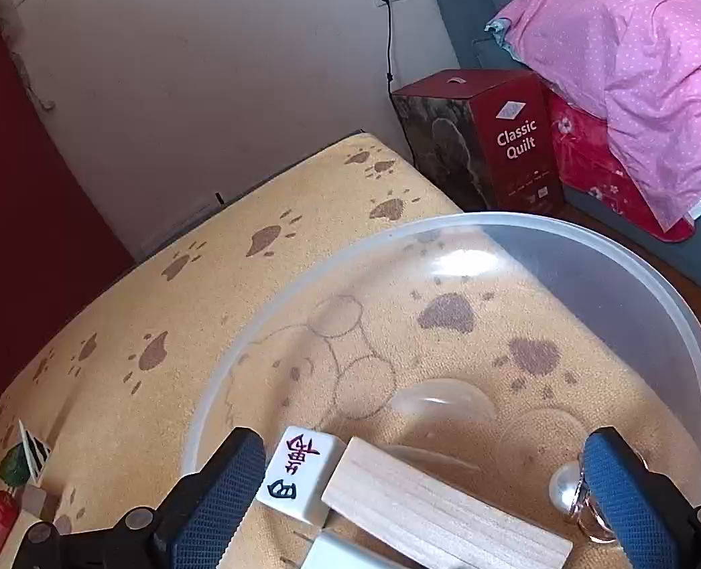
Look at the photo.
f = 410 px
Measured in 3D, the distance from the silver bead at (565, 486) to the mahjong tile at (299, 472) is 10.3 cm.
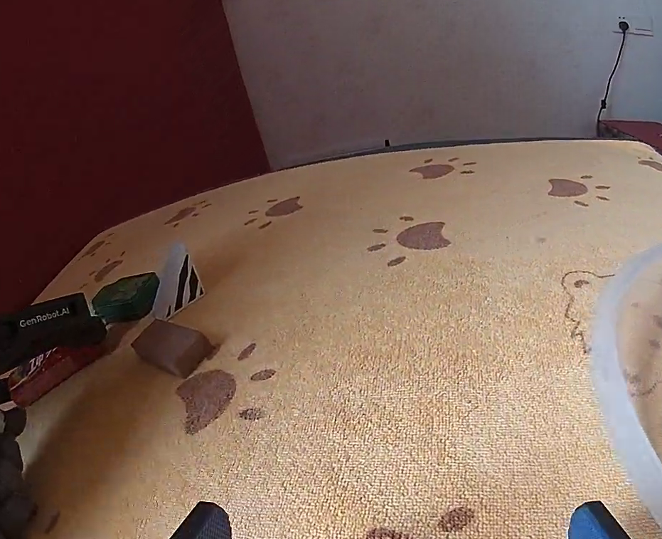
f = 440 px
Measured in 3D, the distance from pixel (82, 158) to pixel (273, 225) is 51.8 cm.
